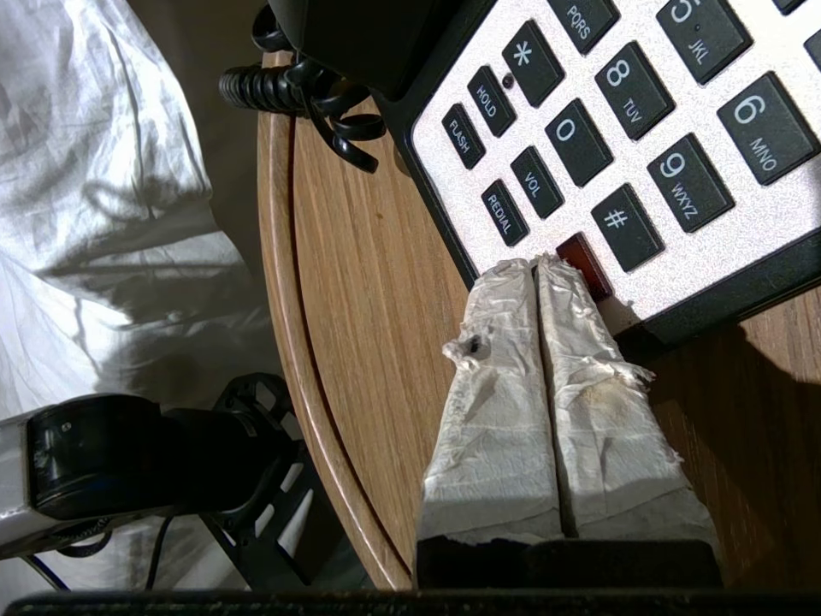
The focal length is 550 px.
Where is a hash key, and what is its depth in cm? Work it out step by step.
Position in the image: (625, 228)
Opposite edges: (608, 196), (646, 261)
Apparent span = √((646 - 608)² + (261 - 196)²) = 75 px
Physical span ≈ 1.5 cm
Depth = focal length · physical span / apparent span = 550 · 1.5 / 75 = 11.0 cm
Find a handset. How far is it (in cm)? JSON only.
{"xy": [346, 34], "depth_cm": 12.7}
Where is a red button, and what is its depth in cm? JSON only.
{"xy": [583, 261], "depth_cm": 11.6}
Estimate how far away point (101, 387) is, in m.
0.50
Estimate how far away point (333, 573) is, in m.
0.45
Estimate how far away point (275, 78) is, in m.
0.20
